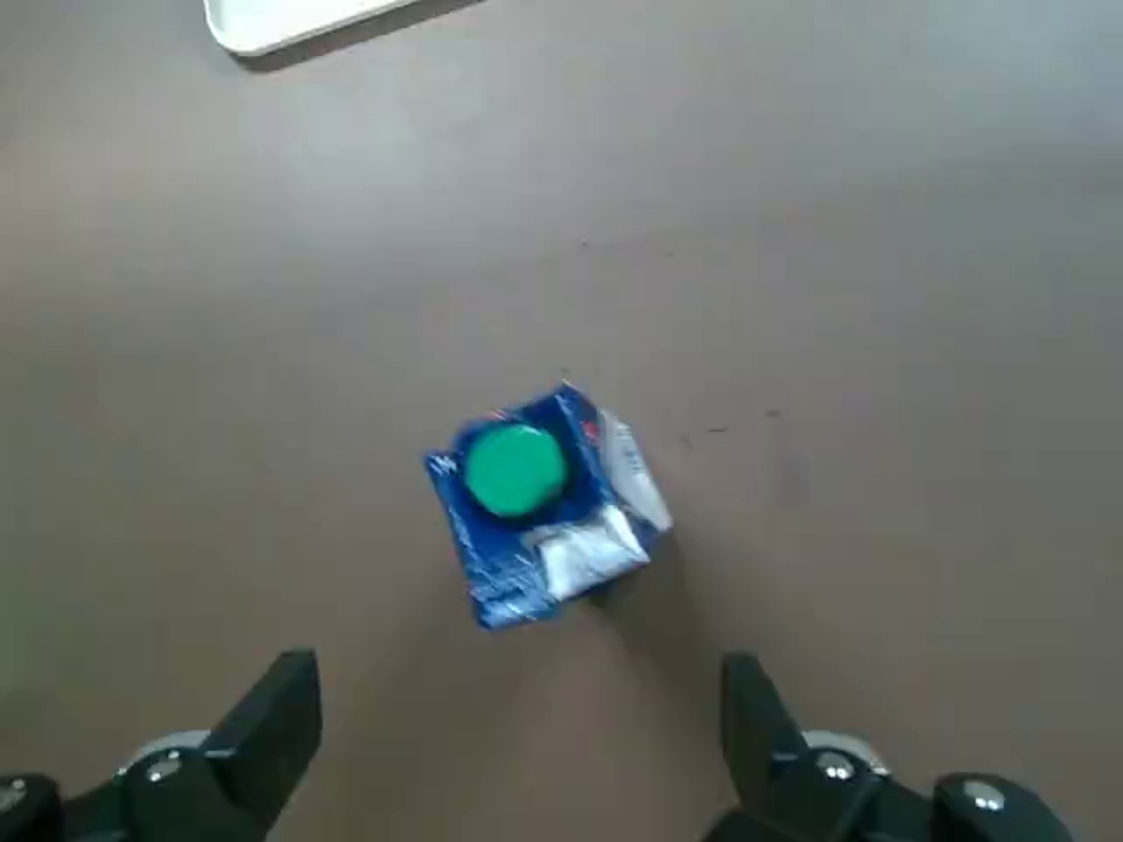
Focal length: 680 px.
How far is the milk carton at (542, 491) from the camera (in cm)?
24.7
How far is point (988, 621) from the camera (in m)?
0.39
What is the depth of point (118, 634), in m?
0.46
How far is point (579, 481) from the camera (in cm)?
24.3
